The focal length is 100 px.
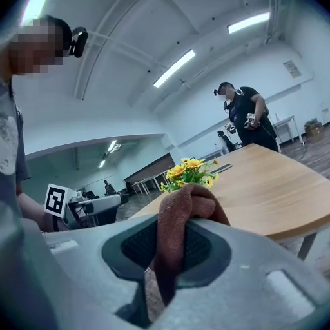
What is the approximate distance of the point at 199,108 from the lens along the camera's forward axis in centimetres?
286.2

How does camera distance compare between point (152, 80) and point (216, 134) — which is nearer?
point (152, 80)

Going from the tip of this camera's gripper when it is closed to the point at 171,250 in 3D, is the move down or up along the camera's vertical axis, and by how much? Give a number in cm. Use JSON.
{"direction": "down", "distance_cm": 4.2}

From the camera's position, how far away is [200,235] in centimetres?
8.6

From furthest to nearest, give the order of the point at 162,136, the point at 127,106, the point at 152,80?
the point at 162,136, the point at 127,106, the point at 152,80

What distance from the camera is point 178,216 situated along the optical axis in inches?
3.49

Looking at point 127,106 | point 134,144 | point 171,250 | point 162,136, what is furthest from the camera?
point 134,144

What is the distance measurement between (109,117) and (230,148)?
11.022ft

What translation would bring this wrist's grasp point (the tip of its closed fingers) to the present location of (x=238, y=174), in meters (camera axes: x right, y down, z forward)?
(0.364, -0.007, 0.299)

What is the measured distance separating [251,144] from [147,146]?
4393 mm

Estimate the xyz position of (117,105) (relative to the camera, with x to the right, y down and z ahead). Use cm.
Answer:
(-145.4, -179.0, 255.0)

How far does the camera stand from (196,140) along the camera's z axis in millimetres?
3353

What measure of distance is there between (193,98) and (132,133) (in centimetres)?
233.2

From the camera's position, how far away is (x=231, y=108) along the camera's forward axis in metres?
1.02

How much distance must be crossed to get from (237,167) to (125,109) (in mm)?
3326

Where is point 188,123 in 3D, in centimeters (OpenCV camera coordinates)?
(81.3, -147.5, 328.3)

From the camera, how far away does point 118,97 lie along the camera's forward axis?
2.54m

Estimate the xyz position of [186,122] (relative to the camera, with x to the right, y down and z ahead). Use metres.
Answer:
(0.769, -1.526, 3.289)

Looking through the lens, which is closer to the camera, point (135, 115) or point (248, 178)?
point (248, 178)

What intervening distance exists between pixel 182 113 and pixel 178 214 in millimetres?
3756

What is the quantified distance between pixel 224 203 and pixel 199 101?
3.51 metres

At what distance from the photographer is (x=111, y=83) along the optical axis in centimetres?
194.4

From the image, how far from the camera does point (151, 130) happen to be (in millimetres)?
3261

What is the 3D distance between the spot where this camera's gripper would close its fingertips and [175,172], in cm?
23.8

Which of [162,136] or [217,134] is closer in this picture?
[217,134]

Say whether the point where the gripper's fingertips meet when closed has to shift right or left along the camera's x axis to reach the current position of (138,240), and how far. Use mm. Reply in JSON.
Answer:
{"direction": "left", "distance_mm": 27}

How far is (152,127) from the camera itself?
3.34 metres
